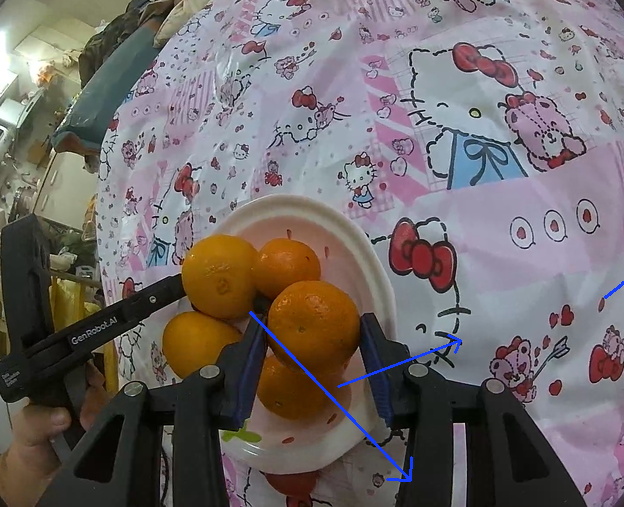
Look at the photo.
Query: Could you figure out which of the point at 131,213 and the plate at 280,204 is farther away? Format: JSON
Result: {"result": "point at 131,213"}
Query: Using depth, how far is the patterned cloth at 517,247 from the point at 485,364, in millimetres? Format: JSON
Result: {"result_mm": 62}
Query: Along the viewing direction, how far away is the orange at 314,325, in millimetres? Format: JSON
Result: {"result_mm": 101}
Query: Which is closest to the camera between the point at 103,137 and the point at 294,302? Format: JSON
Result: {"result": "point at 294,302"}
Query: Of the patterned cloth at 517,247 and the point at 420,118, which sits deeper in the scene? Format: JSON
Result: {"result": "point at 420,118"}
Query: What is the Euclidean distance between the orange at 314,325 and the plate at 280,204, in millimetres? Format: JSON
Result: {"result_mm": 110}
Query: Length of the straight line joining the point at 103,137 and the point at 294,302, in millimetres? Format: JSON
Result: {"result_mm": 513}
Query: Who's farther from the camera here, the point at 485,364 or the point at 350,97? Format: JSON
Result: {"result": "point at 350,97"}
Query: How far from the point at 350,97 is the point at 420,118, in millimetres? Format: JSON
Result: {"result_mm": 68}
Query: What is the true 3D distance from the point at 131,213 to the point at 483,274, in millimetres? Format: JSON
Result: {"result_mm": 419}
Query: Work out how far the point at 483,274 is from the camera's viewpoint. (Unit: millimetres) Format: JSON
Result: {"result_mm": 114}
